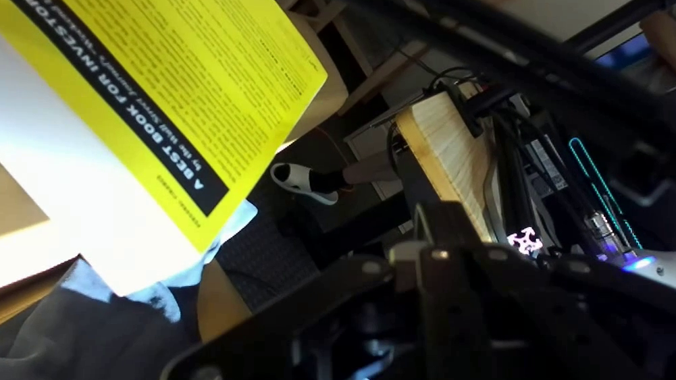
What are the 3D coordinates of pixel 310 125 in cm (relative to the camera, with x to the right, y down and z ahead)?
(-2.4, -5.8, 44.5)

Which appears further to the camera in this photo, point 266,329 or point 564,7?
point 564,7

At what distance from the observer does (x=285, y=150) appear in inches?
68.84

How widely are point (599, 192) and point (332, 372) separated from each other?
90.5cm

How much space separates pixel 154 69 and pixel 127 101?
26 millimetres

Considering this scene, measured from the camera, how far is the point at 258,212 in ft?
4.871

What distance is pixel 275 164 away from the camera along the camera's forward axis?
1.657m

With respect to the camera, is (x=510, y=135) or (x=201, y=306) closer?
(x=201, y=306)

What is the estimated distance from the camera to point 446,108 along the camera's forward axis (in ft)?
1.997

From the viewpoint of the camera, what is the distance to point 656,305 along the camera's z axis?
4.05 inches

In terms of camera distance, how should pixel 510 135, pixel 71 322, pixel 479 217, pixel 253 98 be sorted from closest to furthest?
pixel 253 98 < pixel 71 322 < pixel 479 217 < pixel 510 135

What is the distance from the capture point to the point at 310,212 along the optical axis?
5.314ft

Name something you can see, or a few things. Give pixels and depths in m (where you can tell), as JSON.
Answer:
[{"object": "book", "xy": [182, 60], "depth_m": 0.215}, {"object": "dark grey cloth", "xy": [46, 358], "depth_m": 0.350}, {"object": "black bar", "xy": [526, 54]}, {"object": "wooden tabletop", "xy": [452, 155], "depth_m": 0.515}]

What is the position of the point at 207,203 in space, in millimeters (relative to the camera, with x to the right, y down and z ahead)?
(-49, 5, 187)

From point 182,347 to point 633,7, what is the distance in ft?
2.065

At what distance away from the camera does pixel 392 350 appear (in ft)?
0.412

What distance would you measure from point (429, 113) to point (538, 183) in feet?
1.503

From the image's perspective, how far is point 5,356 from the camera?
343mm
